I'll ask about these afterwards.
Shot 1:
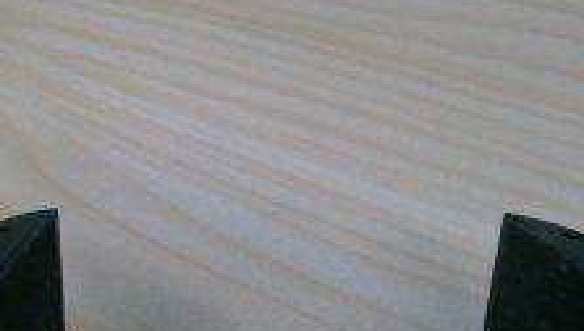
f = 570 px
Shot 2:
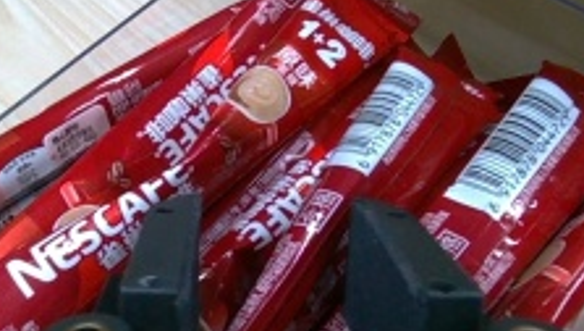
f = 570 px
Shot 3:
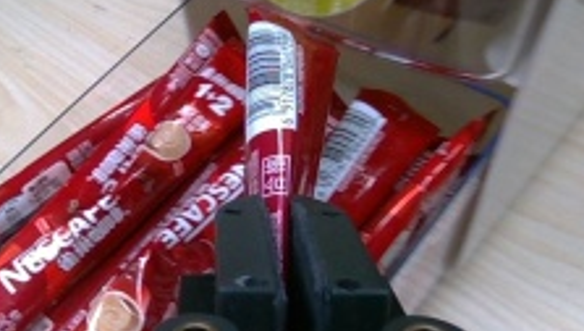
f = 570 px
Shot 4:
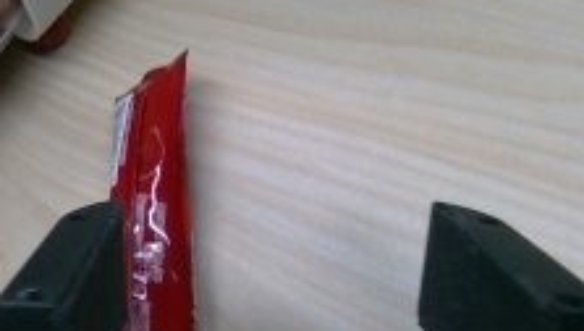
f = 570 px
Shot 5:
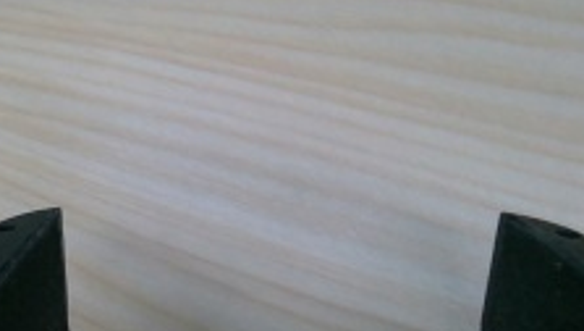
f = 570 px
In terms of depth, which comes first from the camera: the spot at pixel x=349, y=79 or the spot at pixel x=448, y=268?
the spot at pixel x=448, y=268

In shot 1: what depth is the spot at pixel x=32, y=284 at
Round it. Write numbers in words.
eight centimetres

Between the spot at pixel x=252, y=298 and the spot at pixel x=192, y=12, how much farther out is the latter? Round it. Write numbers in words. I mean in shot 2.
fifteen centimetres

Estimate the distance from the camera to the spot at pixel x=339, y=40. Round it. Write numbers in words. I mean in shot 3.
seventeen centimetres

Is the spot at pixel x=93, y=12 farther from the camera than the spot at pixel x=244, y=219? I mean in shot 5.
yes

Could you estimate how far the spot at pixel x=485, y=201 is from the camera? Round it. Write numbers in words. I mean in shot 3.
eighteen centimetres

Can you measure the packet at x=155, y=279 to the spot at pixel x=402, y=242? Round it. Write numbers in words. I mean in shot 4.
six centimetres

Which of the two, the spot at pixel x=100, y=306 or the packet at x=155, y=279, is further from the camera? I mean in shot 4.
the packet at x=155, y=279

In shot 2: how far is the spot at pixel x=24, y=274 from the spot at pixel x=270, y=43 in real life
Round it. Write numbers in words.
eight centimetres

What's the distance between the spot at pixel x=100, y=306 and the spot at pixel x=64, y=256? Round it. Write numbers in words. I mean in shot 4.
one centimetre

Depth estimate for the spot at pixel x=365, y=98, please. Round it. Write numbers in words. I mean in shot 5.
fifteen centimetres

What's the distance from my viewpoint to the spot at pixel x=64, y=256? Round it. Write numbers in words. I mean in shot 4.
seven centimetres

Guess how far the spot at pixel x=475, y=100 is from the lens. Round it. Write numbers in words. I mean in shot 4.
seventeen centimetres

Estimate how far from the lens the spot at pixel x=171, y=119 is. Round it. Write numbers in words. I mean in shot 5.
fourteen centimetres

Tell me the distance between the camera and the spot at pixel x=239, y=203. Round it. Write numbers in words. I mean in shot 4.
fifteen centimetres

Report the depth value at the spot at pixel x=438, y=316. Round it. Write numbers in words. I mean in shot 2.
seven centimetres

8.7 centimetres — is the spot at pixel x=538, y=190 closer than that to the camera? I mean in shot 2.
no

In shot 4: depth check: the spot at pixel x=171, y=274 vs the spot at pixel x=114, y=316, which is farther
the spot at pixel x=171, y=274

